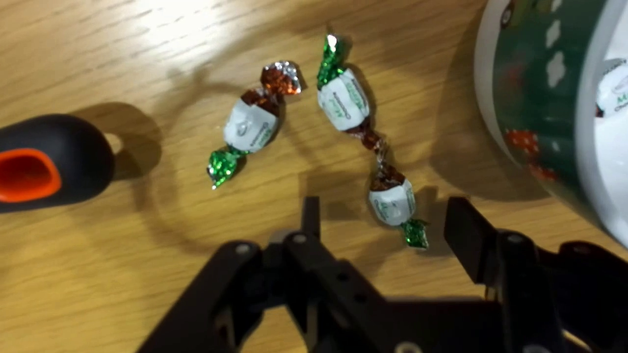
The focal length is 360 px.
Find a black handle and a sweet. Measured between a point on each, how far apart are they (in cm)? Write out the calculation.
Black handle: at (54, 162), depth ≈ 13.2 cm
Sweet: at (615, 91), depth ≈ 14.8 cm
Offset in the image plane ≈ 22.1 cm
Depth offset = 14.8 - 13.2 = 1.6 cm
Straight-line distance = sqrt(offset in the image plane^2 + depth offset^2) = sqrt(22.1^2 + 1.6^2) = 22.2 cm
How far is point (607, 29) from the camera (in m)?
0.077
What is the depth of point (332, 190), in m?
0.181
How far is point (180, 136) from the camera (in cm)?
17.0
